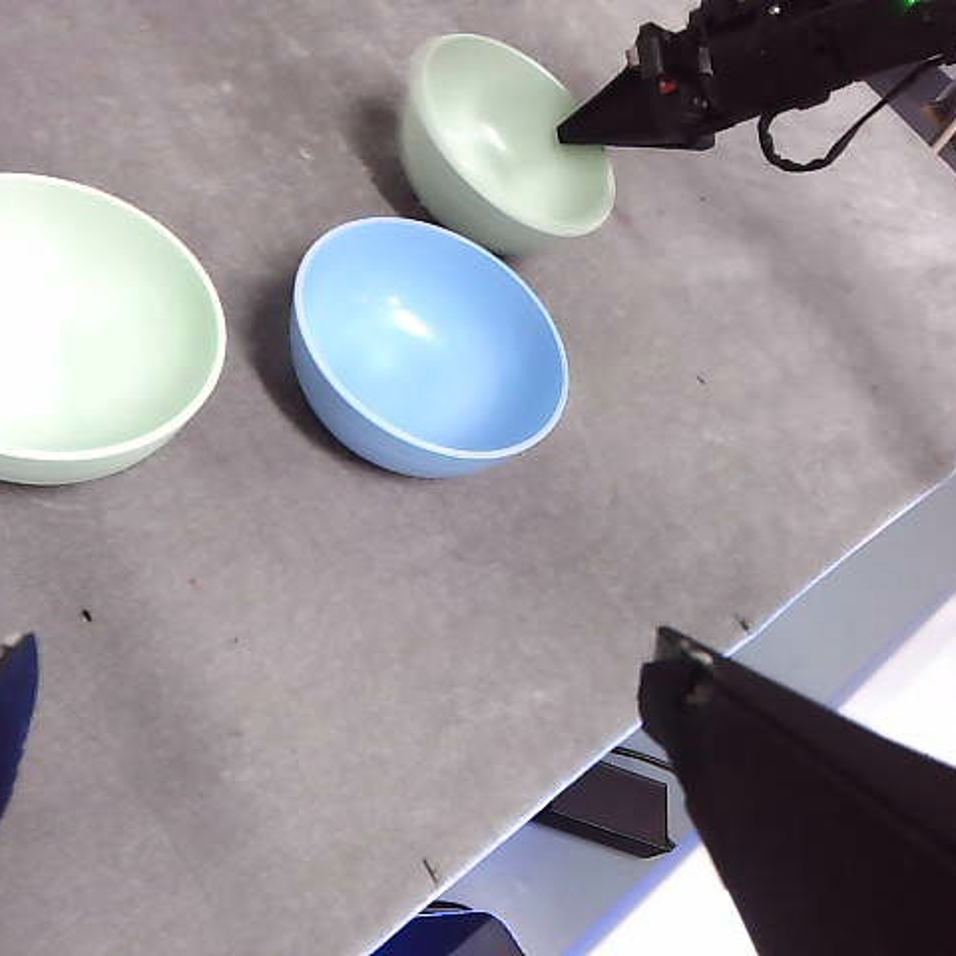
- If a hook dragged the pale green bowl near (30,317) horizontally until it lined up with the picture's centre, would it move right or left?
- Right
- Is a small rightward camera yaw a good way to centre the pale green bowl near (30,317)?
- No
